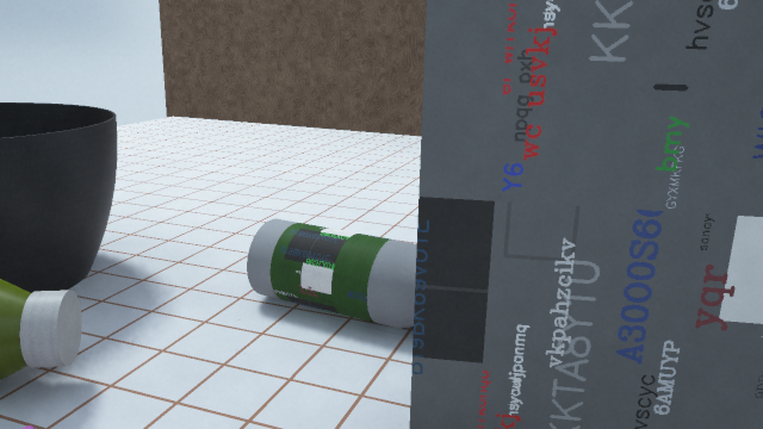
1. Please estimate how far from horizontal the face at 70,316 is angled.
approximately 90 deg
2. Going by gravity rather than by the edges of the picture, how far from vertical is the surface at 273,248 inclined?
approximately 37 deg
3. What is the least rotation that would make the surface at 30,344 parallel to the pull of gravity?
approximately 2 deg
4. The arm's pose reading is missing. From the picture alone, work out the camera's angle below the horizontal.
approximately 16 deg
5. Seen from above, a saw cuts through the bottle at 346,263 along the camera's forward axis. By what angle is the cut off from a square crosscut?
approximately 27 deg
